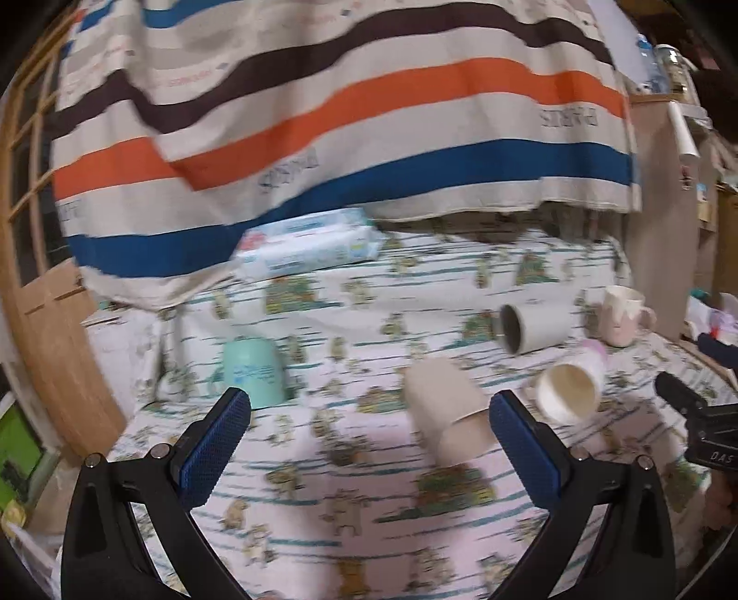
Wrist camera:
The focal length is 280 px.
Prompt: Which is farther away in this picture, the spot at pixel x=307, y=434 or the spot at pixel x=330, y=464?
Response: The spot at pixel x=307, y=434

Prompt: Which is farther away in this picture, the spot at pixel x=318, y=344 or the toppled beige cup near x=445, y=411?
Response: The spot at pixel x=318, y=344

Prompt: Which is farther away in this picture, the spot at pixel x=192, y=326 or the spot at pixel x=398, y=487?
Response: The spot at pixel x=192, y=326

Prompt: Which is farther away in this picture, the spot at pixel x=173, y=250 or the spot at pixel x=283, y=493?
Response: The spot at pixel x=173, y=250

